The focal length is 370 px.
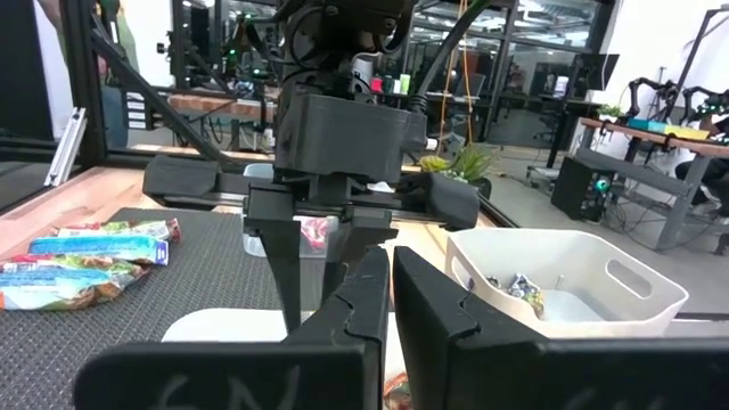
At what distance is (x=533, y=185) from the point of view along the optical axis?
3.807 metres

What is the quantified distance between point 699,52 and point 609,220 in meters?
1.768

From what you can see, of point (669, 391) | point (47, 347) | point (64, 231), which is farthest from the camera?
point (64, 231)

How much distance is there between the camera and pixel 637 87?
3375 millimetres

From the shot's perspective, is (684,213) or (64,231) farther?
(684,213)

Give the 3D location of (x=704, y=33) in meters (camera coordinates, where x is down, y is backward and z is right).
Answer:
(-1.514, -3.251, 3.028)

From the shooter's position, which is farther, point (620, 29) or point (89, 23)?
point (620, 29)

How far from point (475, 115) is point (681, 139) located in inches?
83.72

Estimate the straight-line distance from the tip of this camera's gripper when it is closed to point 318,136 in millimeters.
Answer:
72

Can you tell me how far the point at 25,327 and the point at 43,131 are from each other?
1.801 feet

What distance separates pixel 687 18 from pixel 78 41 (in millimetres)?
4645

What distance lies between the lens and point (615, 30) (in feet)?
12.412

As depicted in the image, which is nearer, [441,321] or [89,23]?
[441,321]

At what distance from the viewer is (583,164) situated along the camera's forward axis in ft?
9.638

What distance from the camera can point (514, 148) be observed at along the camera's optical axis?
437.7cm

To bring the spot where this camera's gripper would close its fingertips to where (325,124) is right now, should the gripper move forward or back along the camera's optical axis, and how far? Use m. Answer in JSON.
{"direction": "forward", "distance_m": 0.045}

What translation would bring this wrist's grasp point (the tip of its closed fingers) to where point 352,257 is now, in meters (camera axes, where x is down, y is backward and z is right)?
(0.012, -0.102, -0.016)

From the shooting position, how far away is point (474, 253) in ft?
1.402

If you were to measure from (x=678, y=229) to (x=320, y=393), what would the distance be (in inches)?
133.89

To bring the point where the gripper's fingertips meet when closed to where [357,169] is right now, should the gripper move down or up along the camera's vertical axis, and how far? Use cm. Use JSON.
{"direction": "up", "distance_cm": 3.4}

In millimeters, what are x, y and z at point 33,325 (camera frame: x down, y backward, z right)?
(102, -310, -278)

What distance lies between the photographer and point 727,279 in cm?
237.4

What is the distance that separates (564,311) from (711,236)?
380.1 centimetres

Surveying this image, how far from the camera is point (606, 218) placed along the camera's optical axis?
3200 millimetres

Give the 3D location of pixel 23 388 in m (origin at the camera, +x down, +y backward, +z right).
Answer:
(0.128, -0.256, -0.236)

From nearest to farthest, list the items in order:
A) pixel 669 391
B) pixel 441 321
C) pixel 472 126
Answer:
pixel 669 391
pixel 441 321
pixel 472 126

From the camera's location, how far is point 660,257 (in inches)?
101.86
